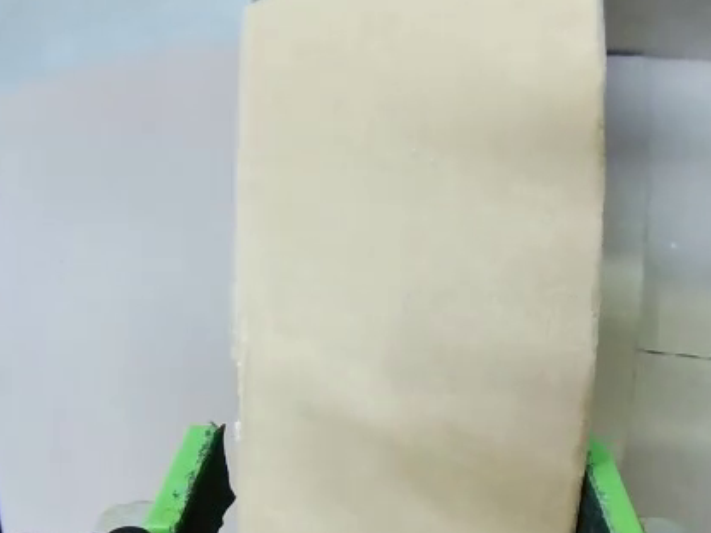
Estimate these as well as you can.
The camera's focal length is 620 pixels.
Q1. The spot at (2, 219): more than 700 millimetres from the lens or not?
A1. No.

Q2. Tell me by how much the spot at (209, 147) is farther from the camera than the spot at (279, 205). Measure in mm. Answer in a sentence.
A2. The depth gap between the spot at (279, 205) and the farther spot at (209, 147) is 153 millimetres.

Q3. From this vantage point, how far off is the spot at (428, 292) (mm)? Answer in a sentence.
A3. Measured from the camera, the spot at (428, 292) is 148 millimetres away.

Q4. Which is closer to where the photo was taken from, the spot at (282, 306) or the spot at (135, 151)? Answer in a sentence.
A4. For the spot at (282, 306) versus the spot at (135, 151), closer to the camera is the spot at (282, 306).

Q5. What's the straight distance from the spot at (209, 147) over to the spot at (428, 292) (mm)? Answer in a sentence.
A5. The segment joining the spot at (209, 147) and the spot at (428, 292) has a length of 227 millimetres.

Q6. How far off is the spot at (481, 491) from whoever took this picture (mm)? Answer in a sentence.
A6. Looking through the camera, the spot at (481, 491) is about 139 millimetres away.

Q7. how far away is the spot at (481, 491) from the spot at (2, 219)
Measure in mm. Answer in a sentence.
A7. The segment joining the spot at (2, 219) and the spot at (481, 491) has a length of 446 millimetres.

